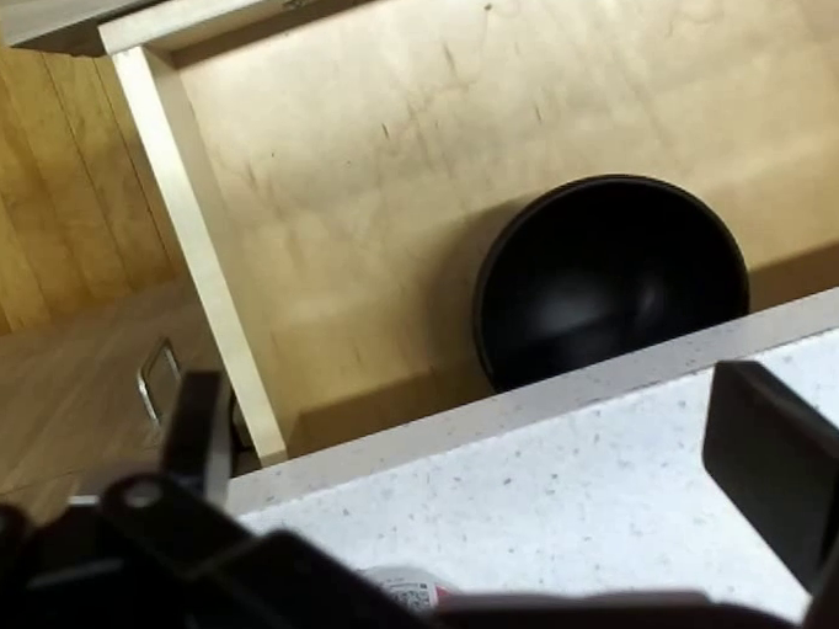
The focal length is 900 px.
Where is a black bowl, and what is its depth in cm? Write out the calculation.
Pixel: (612, 280)
Endpoints: (472, 308), (727, 228)
Size in pixels = √((727 − 472)² + (308 − 228)²) = 267 px
Actual size ≈ 11.4 cm
Distance = focal length × actual size / size in pixels = 900 × 11.4 / 267 = 38.4 cm
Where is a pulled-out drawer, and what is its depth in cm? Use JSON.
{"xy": [353, 163], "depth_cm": 44.1}
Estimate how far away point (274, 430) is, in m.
0.383
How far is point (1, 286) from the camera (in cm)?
117.2
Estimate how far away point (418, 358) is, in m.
0.462
